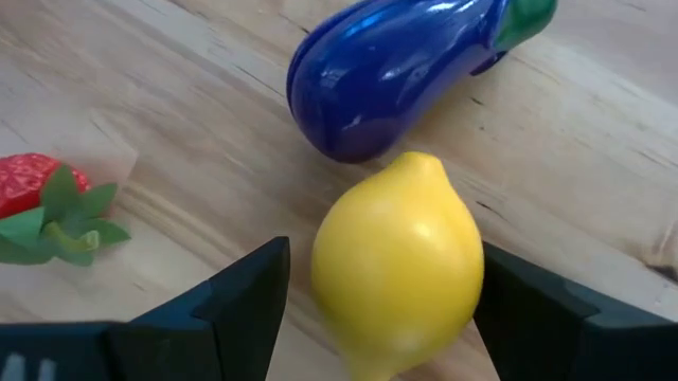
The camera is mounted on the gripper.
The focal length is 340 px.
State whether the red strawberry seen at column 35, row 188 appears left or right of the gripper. left
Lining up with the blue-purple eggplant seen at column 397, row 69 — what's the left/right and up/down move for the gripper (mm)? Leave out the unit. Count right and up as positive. +2, +54
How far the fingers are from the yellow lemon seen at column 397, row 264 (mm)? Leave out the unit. 33
